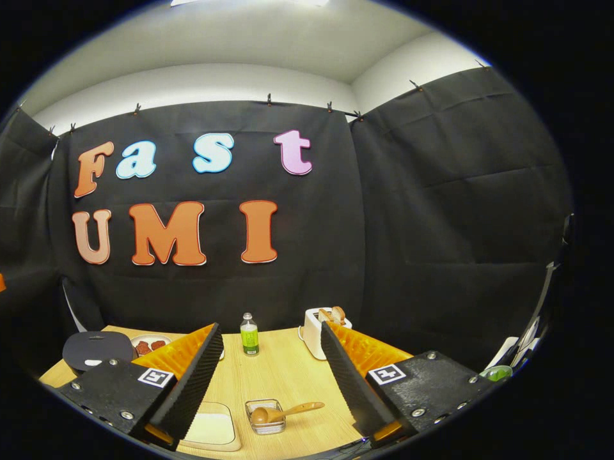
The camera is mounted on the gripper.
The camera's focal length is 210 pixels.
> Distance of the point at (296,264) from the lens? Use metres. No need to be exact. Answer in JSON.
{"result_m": 0.95}
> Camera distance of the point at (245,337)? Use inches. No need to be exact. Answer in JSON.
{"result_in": 24}
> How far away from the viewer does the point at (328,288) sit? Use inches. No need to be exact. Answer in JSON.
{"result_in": 40}
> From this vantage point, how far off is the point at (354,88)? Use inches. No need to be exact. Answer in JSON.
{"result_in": 55}
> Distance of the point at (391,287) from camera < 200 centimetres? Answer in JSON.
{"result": true}
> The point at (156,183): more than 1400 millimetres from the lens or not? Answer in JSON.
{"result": false}
